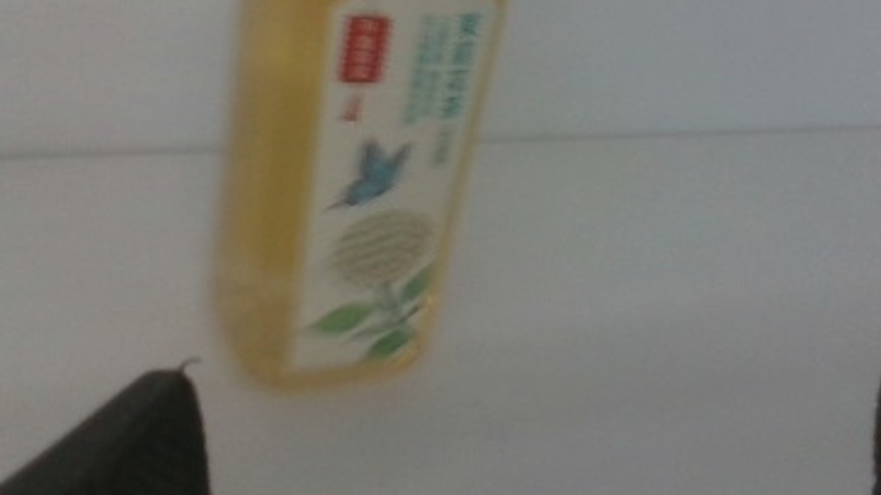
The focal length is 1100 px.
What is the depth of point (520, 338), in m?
0.365
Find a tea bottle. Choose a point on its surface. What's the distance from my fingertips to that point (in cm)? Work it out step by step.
Where the fingertips would meet: at (544, 433), depth: about 11.9 cm
Tea bottle: at (365, 88), depth: about 26.2 cm
Ahead = object depth - fingertip depth = 26.2 - 11.9 = 14.3 cm
Right of the fingertips: about -3.8 cm
Down from the fingertips: about -4.8 cm
Distance = sqrt(ahead^2 + right^2 + down^2) = sqrt(14.3^2 + (-3.8)^2 + (-4.8)^2) = 15.6 cm
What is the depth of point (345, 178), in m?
0.274
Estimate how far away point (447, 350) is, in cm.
35.2
